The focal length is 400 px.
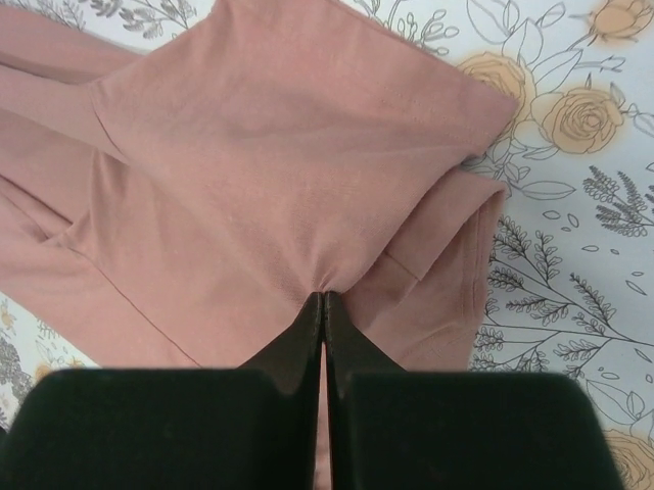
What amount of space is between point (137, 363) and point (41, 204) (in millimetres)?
150

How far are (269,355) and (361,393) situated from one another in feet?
0.192

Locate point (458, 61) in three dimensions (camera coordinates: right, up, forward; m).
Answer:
(0.059, 0.085, 0.180)

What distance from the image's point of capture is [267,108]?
220mm

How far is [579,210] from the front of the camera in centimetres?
17.2

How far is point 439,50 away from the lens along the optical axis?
182mm

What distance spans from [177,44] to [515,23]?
0.181 meters

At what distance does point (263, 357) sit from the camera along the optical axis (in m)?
0.087

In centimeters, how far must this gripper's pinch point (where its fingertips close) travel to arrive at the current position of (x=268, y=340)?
11.9

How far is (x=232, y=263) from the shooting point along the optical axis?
0.835ft

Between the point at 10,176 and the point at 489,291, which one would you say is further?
the point at 10,176

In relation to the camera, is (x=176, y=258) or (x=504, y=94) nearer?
(x=504, y=94)

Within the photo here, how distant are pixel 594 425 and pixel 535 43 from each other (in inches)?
7.14

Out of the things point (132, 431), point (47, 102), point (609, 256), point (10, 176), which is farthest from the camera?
point (10, 176)

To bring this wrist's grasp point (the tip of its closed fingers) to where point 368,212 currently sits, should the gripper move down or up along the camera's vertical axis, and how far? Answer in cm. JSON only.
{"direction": "up", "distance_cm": 3.6}

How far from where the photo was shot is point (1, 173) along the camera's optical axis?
0.330 m

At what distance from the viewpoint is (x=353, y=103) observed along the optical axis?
0.670 feet

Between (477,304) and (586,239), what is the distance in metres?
0.055

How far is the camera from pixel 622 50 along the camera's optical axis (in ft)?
0.510

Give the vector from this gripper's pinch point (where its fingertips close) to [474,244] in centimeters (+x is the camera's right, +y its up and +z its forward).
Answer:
(7.2, 2.2, 4.3)

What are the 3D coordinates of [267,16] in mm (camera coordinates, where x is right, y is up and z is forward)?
(-32, 125, 213)

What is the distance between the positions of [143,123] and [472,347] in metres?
0.227

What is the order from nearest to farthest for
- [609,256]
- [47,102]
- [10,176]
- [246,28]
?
1. [609,256]
2. [246,28]
3. [47,102]
4. [10,176]

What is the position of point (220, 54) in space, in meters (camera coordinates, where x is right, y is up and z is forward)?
(-0.061, 0.111, 0.227)

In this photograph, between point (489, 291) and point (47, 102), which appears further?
point (47, 102)

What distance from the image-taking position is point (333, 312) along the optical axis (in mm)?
119

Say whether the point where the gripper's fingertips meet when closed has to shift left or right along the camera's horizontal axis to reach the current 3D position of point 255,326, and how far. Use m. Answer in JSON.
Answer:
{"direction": "left", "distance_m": 0.044}
